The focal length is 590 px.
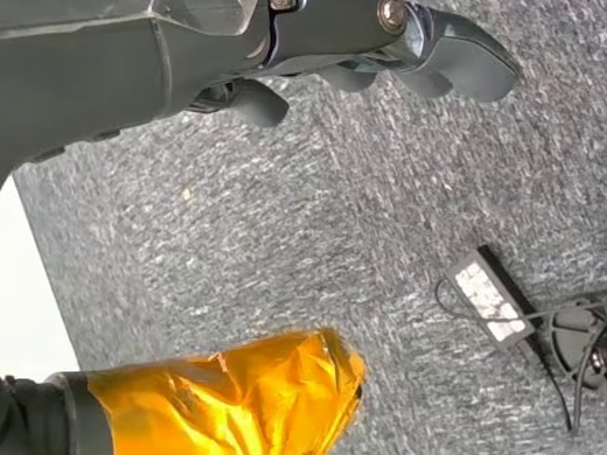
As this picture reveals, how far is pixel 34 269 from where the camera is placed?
124.4 centimetres

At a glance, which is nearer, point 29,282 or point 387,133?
point 387,133

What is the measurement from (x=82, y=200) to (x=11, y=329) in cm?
28.9

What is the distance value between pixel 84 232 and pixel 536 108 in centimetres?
86.7

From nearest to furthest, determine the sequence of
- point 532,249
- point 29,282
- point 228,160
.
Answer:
1. point 532,249
2. point 228,160
3. point 29,282

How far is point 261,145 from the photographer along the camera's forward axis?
82.9 centimetres

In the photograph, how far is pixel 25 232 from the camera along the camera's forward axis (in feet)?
4.12

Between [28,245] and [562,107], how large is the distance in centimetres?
107.7

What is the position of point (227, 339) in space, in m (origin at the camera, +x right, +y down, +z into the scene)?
(-0.117, 0.176, 0.939)

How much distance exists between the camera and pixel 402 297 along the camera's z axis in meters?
0.72

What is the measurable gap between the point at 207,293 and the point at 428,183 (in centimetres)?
43.5

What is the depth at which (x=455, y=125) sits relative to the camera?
641 mm

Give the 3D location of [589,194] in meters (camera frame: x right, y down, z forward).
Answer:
(0.280, -0.032, 0.558)

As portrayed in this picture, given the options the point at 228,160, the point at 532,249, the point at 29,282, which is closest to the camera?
the point at 532,249

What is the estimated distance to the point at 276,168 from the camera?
816 millimetres

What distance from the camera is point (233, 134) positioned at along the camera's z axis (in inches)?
33.80

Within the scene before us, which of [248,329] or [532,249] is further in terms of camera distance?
[248,329]

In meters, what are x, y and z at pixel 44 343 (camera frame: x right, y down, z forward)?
(-0.510, 0.230, 1.208)

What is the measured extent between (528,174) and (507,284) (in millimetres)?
119

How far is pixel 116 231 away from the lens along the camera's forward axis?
1.08 metres

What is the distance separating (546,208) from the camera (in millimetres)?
589

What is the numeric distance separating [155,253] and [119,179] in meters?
0.14
